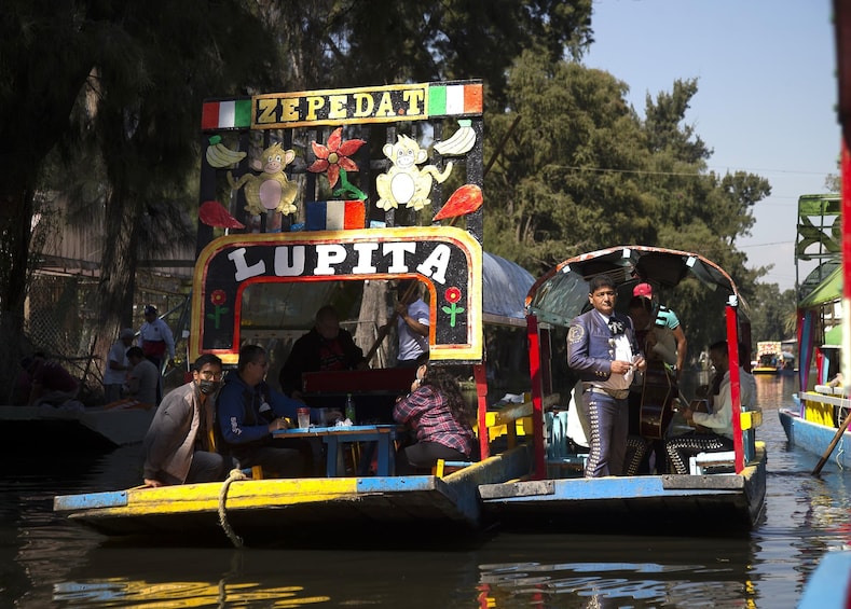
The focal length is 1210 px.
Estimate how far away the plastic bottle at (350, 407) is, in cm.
1017.2
